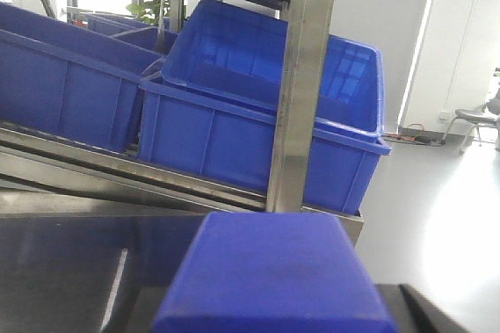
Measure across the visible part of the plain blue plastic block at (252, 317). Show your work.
True size ≈ 3.8 cm
Edges: (156, 317), (390, 317)
Size in pixels = 390 - 156 = 234 px
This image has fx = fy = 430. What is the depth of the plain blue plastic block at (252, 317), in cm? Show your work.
Distance from the camera = focal length × true size / size in pixels = 430 × 3.8 / 234 = 7.0 cm
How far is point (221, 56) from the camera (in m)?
1.065
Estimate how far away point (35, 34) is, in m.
1.036
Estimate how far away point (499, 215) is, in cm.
298.5
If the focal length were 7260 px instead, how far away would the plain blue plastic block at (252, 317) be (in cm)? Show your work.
Distance from the camera = focal length × true size / size in pixels = 7260 × 3.8 / 234 = 117.9 cm
